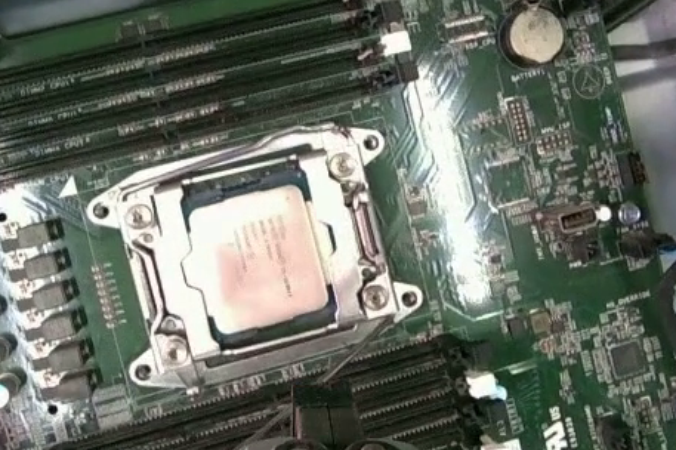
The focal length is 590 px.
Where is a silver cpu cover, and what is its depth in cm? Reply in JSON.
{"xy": [261, 274], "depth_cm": 19.3}
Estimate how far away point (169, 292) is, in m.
0.19
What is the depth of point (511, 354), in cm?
21.0
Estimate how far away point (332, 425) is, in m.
0.13
